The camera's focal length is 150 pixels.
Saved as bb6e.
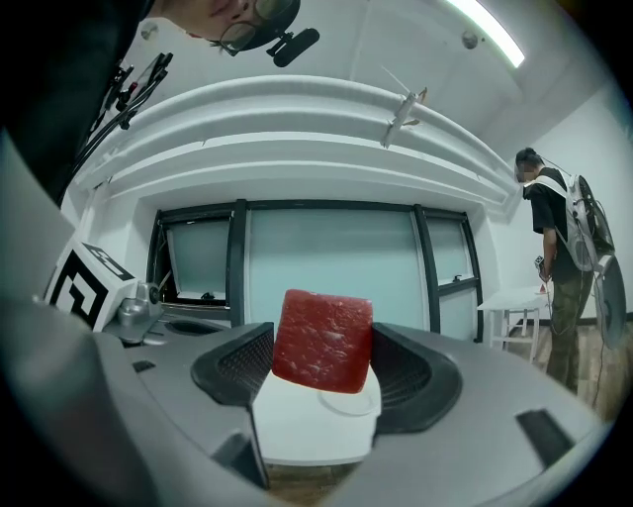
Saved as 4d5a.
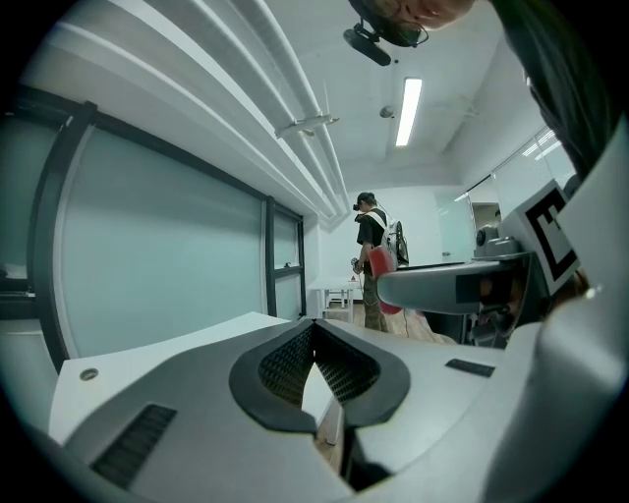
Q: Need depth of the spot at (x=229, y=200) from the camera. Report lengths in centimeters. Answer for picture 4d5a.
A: 111.9 cm.
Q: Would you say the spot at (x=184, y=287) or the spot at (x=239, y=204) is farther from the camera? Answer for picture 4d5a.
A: The spot at (x=239, y=204).
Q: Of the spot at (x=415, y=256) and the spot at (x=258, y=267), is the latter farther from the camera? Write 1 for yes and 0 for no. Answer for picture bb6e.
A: 0
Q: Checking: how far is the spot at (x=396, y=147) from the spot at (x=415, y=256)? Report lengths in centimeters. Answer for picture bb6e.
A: 97.7 cm.
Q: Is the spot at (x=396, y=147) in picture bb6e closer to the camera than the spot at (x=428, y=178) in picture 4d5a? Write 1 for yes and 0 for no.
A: 1
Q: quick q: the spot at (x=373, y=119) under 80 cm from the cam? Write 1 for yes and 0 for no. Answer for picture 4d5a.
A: 0
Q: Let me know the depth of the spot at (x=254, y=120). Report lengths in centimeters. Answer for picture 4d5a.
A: 75.4 cm.
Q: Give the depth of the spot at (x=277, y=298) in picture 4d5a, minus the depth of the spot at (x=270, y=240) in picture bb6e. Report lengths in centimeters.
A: 64.5 cm.
